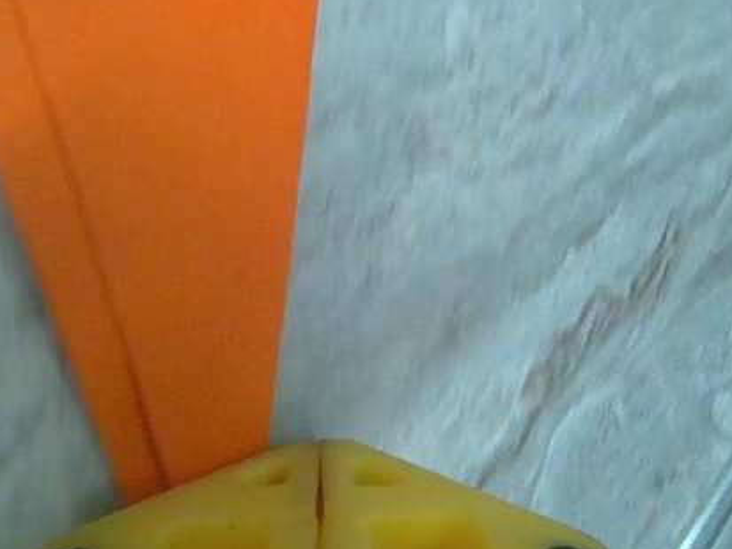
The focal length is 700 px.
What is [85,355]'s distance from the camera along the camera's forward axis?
0.231 feet

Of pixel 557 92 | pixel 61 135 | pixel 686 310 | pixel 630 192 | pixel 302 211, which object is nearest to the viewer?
pixel 61 135

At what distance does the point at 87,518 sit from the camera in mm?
76

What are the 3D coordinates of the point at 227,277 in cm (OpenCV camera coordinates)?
(-1.6, 0.0, 7.9)

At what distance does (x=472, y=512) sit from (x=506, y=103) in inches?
2.33

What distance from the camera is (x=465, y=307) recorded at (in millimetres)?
109

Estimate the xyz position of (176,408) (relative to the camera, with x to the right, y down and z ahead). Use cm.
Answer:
(-2.2, 1.5, 7.9)

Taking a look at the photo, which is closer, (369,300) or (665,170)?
(369,300)

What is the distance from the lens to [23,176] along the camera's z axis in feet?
0.20

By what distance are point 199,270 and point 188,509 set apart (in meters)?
0.03

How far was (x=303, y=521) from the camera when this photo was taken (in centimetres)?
7.1

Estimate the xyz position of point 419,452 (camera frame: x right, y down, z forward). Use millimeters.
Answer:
(8, 27, 111)

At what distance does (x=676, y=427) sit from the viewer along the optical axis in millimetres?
170

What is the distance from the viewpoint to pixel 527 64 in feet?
0.34

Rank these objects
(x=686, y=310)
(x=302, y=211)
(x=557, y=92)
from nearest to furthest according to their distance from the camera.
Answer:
1. (x=302, y=211)
2. (x=557, y=92)
3. (x=686, y=310)

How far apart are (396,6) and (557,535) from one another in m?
0.06

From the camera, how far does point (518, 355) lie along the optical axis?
0.400 feet

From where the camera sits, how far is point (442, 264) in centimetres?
10.4

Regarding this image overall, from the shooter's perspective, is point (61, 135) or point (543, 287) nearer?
point (61, 135)

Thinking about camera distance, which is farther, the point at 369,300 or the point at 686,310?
the point at 686,310

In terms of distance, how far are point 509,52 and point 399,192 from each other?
28 mm
